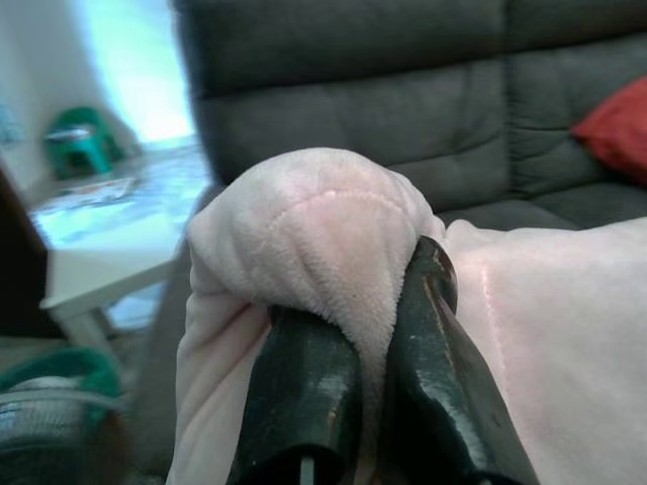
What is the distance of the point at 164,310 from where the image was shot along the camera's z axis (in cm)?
53.8

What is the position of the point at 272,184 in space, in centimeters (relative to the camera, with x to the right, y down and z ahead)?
(-0.9, -0.9, 6.8)

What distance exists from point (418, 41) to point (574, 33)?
0.365m

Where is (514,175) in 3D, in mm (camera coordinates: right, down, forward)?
(436, -143, 949)

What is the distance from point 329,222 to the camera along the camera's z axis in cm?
6.3

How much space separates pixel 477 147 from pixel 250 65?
52.2cm

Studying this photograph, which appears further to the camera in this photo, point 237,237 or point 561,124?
point 561,124

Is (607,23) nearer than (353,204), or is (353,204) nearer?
(353,204)

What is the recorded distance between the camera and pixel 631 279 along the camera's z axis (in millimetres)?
102

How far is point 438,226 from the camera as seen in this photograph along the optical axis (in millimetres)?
104

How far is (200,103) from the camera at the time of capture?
0.857m

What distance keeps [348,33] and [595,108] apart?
0.589 metres

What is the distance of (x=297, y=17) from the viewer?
0.809 meters

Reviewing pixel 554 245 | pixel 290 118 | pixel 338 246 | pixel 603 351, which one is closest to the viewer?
pixel 338 246

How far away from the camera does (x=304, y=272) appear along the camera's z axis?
60 mm

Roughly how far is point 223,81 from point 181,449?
83.4 cm

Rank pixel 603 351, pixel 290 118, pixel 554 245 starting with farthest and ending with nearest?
1. pixel 290 118
2. pixel 554 245
3. pixel 603 351

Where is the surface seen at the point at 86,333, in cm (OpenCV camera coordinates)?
(-60.7, 24.6, 101.7)

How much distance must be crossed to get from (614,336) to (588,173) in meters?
1.014

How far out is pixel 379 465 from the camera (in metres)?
0.065

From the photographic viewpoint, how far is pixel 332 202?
65 millimetres

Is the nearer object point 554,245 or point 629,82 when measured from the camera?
point 554,245
